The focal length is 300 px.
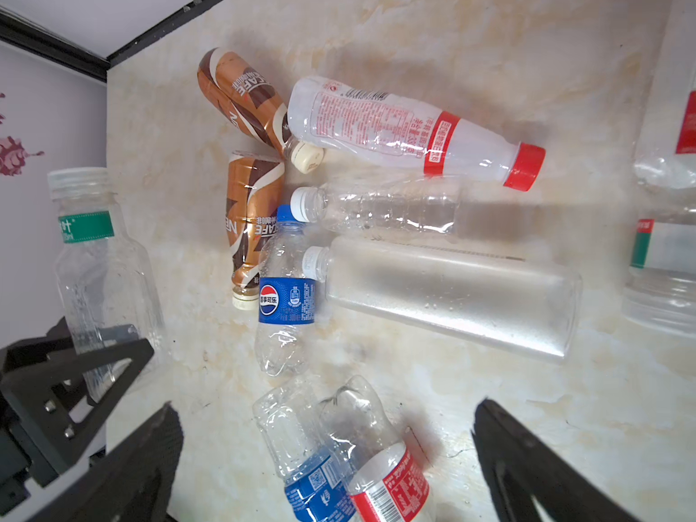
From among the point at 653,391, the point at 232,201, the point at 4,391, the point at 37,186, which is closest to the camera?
the point at 4,391

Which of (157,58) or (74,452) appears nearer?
(74,452)

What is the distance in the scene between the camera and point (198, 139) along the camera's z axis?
41.2 cm

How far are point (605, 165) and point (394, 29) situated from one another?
0.672 ft

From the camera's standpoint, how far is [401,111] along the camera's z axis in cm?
22.8

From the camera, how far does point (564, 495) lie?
0.218ft

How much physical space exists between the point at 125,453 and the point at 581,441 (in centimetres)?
28.3

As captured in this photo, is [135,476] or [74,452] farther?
[74,452]

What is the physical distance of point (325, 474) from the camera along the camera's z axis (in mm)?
275

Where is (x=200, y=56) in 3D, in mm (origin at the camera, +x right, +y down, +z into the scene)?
(-211, -273, 404)

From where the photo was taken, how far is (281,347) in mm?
280

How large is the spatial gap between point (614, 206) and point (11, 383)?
39.1 cm

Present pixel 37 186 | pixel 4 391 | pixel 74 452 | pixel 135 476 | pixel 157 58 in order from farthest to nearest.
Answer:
1. pixel 37 186
2. pixel 157 58
3. pixel 74 452
4. pixel 4 391
5. pixel 135 476

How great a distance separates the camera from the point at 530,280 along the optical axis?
0.20m

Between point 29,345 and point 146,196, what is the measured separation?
1.034ft

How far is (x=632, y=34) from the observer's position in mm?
209

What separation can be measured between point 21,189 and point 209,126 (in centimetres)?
38.2

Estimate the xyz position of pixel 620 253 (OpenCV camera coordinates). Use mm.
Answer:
(183, -6, 219)

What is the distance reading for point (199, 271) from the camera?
41.8 cm

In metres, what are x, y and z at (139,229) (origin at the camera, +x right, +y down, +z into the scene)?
(-0.352, -0.051, 0.486)

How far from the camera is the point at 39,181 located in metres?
0.49
